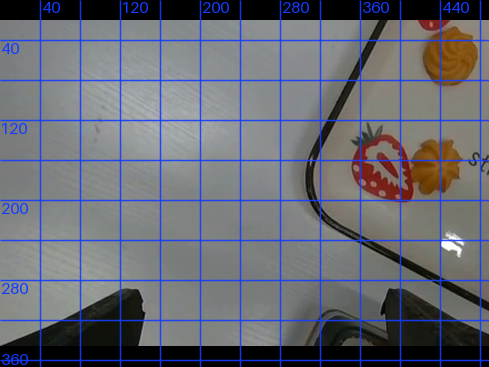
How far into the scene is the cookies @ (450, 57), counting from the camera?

roughly 13.0 inches

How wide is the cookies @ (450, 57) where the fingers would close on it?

roughly 1.6 inches

